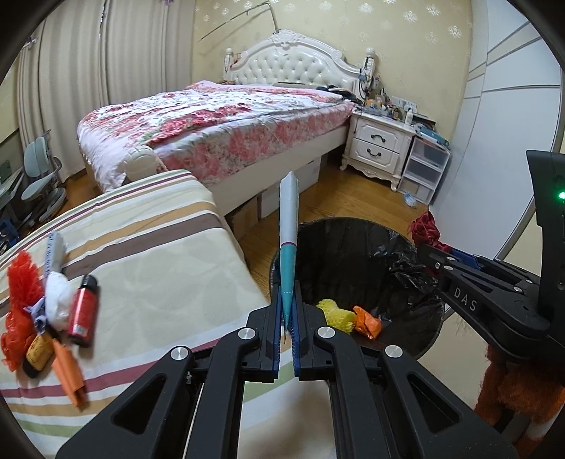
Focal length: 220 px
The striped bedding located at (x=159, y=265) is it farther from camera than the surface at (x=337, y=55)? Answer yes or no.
no
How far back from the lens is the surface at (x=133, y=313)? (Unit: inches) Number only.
5.7
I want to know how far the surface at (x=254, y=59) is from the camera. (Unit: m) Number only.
1.886
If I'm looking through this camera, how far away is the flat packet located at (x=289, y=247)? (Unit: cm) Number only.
11.1
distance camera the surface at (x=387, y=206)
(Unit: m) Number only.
1.457
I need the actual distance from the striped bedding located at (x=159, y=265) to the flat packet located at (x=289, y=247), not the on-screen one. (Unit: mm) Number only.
151
